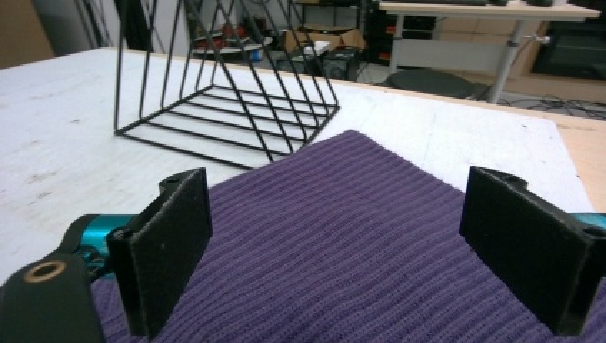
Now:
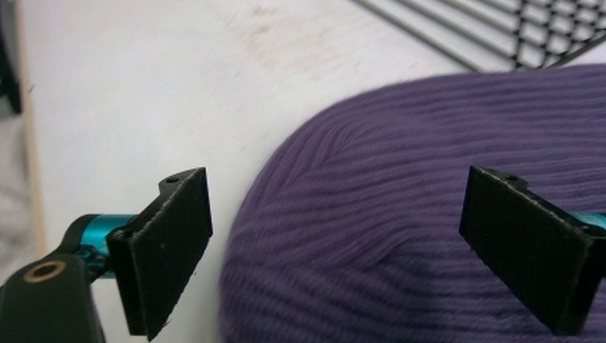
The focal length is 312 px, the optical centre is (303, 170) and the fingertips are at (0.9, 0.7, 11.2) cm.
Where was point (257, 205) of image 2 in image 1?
out of view
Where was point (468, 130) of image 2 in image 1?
[245, 220]
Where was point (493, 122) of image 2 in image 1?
[262, 207]
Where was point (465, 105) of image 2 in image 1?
[240, 200]
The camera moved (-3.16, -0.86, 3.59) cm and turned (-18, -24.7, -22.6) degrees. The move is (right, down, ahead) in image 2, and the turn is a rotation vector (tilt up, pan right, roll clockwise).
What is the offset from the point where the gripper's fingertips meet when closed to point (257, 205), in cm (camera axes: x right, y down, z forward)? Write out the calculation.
In image 1: out of view, so can't triangulate
Estimated depth ≈ 13.0 cm
Right of the camera = (x - centre x) × depth / focal length = (257 - 303) × 13.0 / 312 = -1.9 cm
Down from the camera = (y - centre y) × depth / focal length = (205 - 170) × 13.0 / 312 = 1.5 cm
Offset = (right, down, depth) - fingertips = (-1.9, 1.5, 13.0) - (0.9, 0.7, 11.2) = (-2.8, 0.8, 1.8) cm
Between the fingers? maybe
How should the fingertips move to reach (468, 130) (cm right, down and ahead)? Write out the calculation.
In image 1: (245, 220)
Lens distortion: small
With the camera's turn undone = (245, 220) rotated by (18, 24.7, 22.6) degrees = (384, 123)
Shift in x = 384 - 468 = -84 px
Pixels from centre = 384 - 303 = 81 px
Depth = (focal length × move right - pixels from centre × move ahead) / shift = (312 × (-3.16) - 81 × 3.59) / (-84) = (-985.92 - 290.79) / (-84) = -1276.71 / (-84) = 15.2 cm
Right of the camera = (x - centre x) × depth / focal length = (468 - 303) × 15.2 / 312 = 8.0 cm
Down from the camera = (y - centre y) × depth / focal length = (130 - 170) × 15.2 / 312 = -1.9 cm
Offset = (right, down, depth) - fingertips = (8.0, -1.9, 15.2) - (0.9, 0.7, 11.2) = (7.1, -2.6, 4.0) cm
Between the fingers? no
